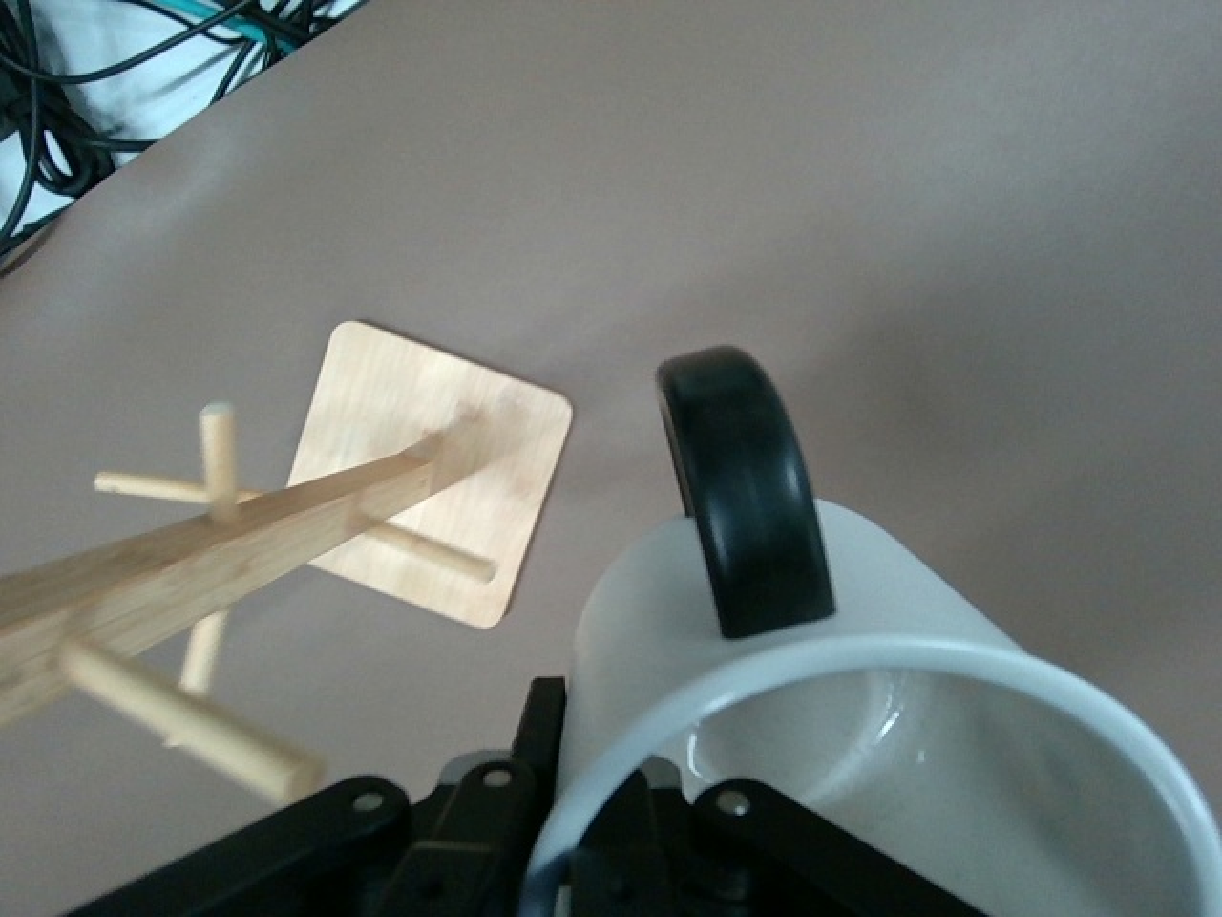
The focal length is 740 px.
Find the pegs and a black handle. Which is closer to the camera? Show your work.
Pegs: at (222, 459), depth ≈ 25.1 cm
Black handle: at (749, 488), depth ≈ 10.1 cm
Depths: 10.1 < 25.1
Closer: black handle
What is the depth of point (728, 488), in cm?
10.1
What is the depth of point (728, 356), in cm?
10.8
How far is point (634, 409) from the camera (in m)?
0.469
